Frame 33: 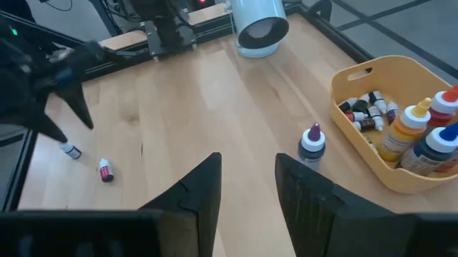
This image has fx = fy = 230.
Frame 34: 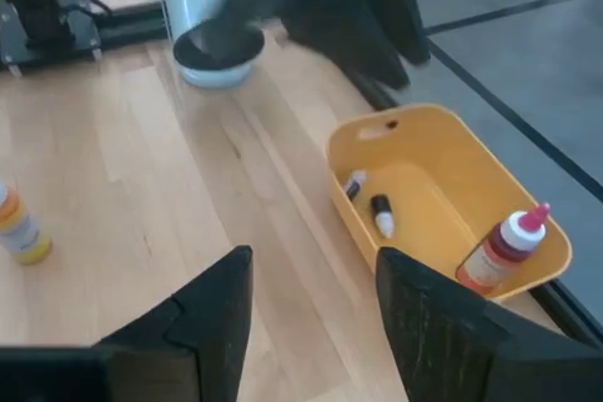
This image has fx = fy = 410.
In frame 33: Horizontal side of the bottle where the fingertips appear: left
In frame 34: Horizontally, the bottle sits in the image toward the left.
